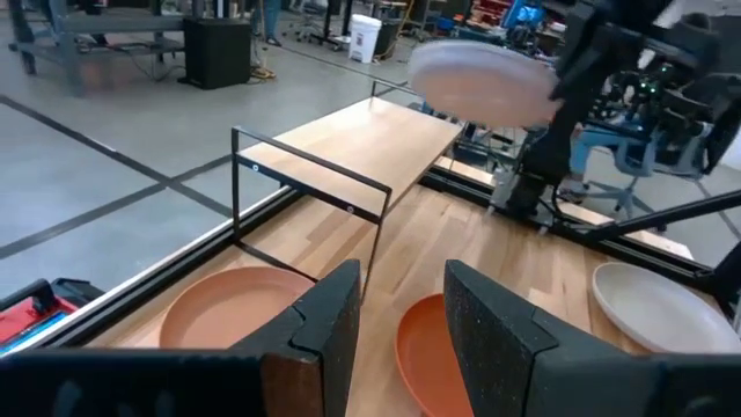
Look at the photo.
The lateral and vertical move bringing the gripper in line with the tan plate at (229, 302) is 18 cm to the left and 20 cm down.
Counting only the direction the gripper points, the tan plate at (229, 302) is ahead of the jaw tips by 28 cm.
